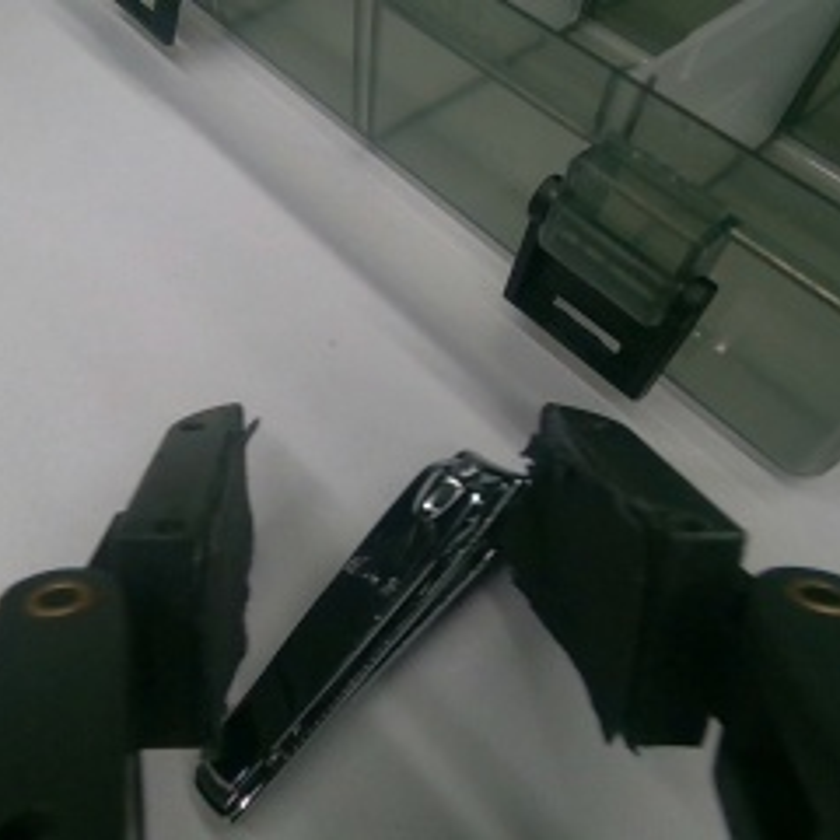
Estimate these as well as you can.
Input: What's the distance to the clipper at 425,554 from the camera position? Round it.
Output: Approximately 9 centimetres
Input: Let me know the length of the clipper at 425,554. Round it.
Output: Approximately 5 centimetres
